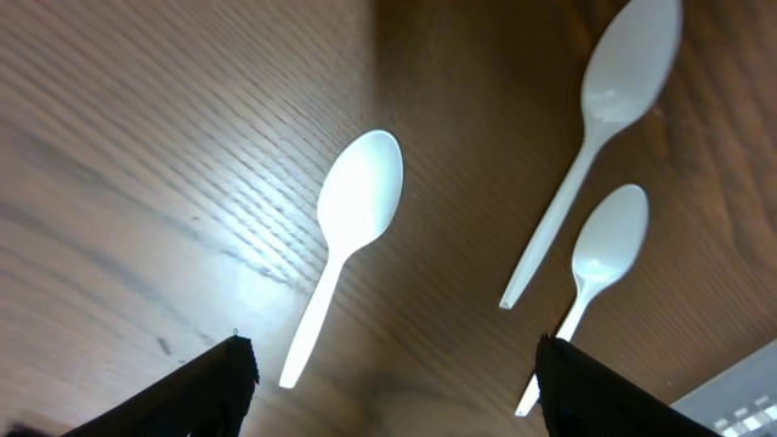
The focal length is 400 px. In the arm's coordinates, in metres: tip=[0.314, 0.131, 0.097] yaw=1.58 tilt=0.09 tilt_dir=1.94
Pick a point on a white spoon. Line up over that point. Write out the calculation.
White spoon: pixel (362, 183)
Going straight down, the gripper lands at: (372, 195)
Offset right in the picture: about -0.005 m
Offset up in the picture: about 0.006 m
Picture right, in the arm's axes = (cos(yaw), sin(yaw)) = (cos(1.58), sin(1.58)) = (-0.009, 1.000)
Picture up, in the arm's axes = (-sin(yaw), cos(yaw)) = (-1.000, -0.009)
Move = offset right * picture right + offset up * picture up = -0.005 * (-0.009, 1.000) + 0.006 * (-1.000, -0.009) = (-0.006, -0.005) m
Goal = tip + move = (0.314, 0.131) + (-0.006, -0.005) = (0.308, 0.126) m
Distance to move = sqrt((-0.006)^2 + (-0.005)^2) = 0.008 m
Lined up already (within 0.02 m)? 0.008 < 0.02, so yes
